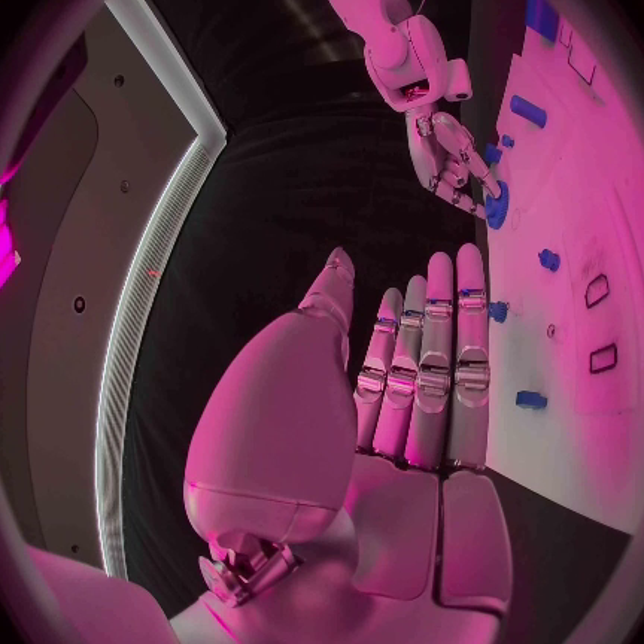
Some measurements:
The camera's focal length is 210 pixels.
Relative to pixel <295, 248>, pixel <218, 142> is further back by 51.5cm.
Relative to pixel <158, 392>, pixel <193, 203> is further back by 37.7cm.
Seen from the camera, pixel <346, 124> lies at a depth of 92.2cm.
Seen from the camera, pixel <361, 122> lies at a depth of 89.1cm.
